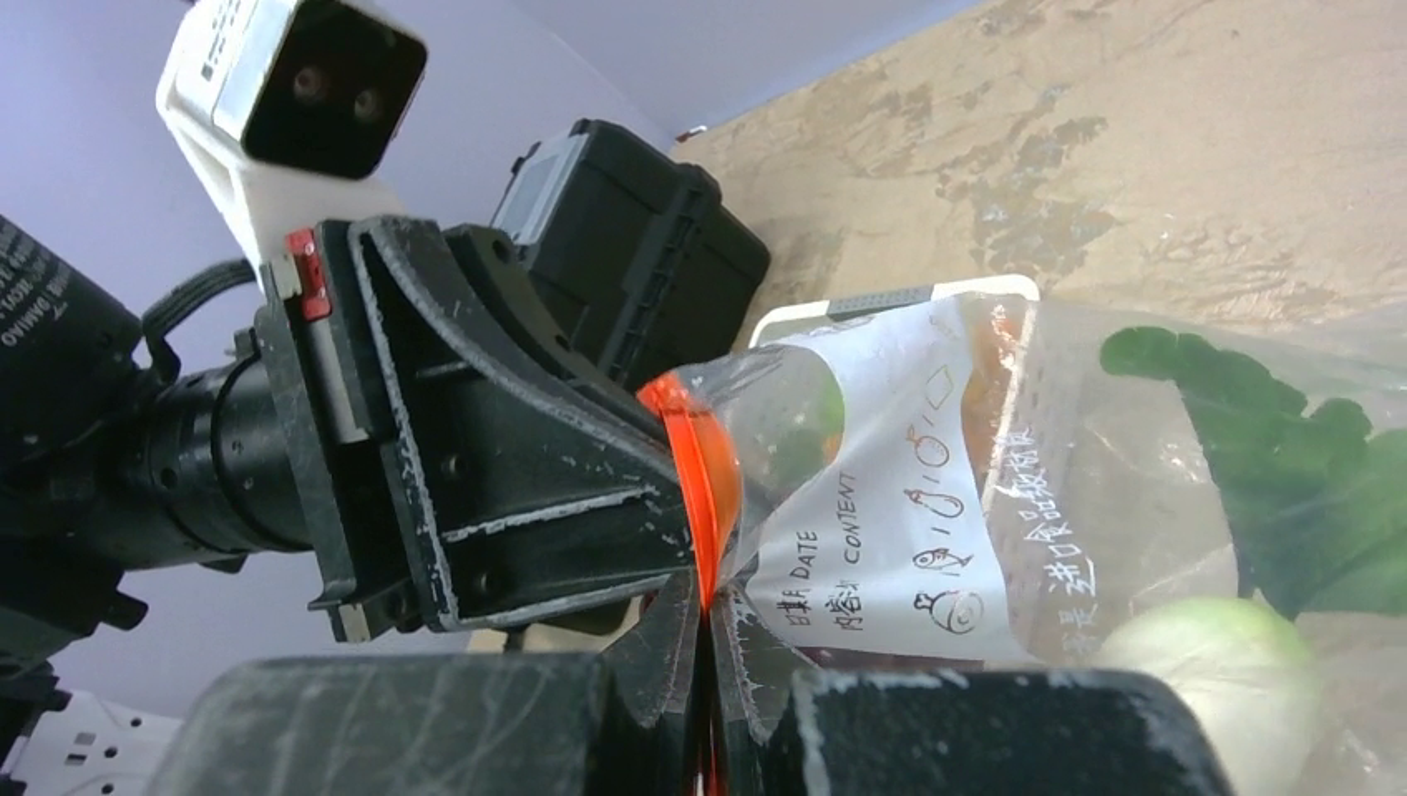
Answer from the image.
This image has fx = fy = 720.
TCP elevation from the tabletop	28 cm
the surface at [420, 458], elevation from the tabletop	33 cm
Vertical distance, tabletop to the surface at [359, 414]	34 cm
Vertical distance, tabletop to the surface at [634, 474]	29 cm
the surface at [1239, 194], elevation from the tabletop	0 cm
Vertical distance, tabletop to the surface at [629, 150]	18 cm
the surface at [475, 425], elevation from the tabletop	32 cm
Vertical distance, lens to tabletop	38 cm
